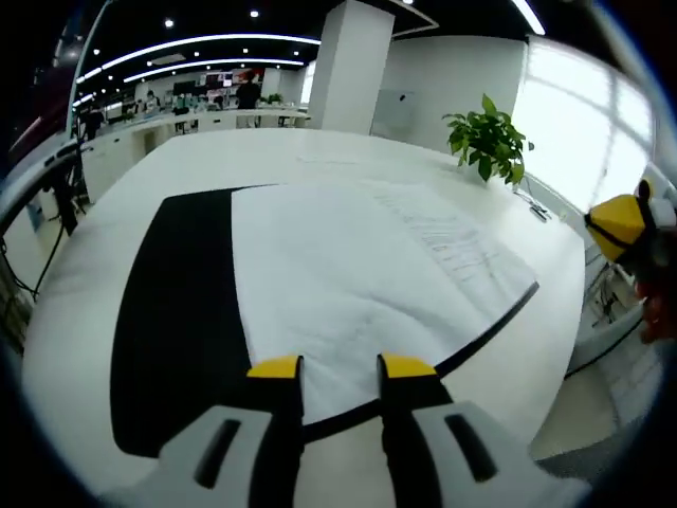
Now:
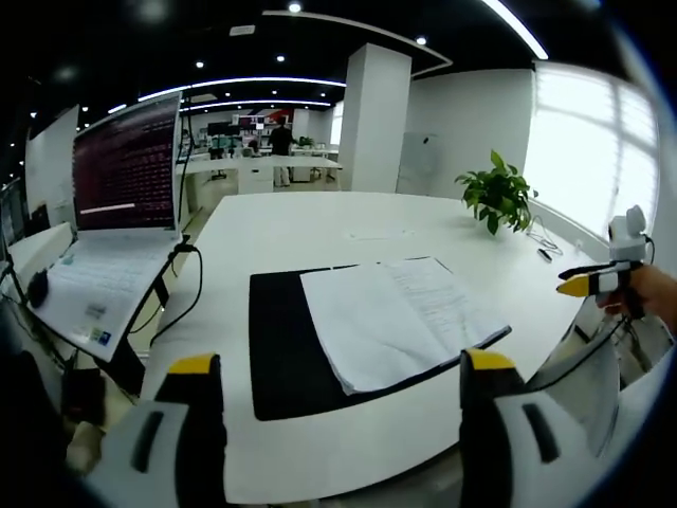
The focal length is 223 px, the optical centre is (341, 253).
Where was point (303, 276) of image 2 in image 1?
[235, 194]
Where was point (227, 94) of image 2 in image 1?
[196, 54]
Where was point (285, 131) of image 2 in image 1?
[252, 86]
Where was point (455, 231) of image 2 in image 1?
[441, 171]
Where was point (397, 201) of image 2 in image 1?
[371, 142]
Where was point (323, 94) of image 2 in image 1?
[296, 53]
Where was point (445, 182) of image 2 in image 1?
[422, 140]
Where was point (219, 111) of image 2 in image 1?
[187, 73]
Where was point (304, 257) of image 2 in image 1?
[244, 177]
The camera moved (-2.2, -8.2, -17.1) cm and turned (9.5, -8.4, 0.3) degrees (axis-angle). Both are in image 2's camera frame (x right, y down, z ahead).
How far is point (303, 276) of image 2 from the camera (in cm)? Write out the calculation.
In image 1: (235, 194)
Lens distortion: too large to triangulate
Estimated depth ≈ 47.8 cm
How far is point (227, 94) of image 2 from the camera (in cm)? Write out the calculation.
In image 1: (196, 54)
Lens distortion: too large to triangulate
Estimated depth ≈ 456.0 cm
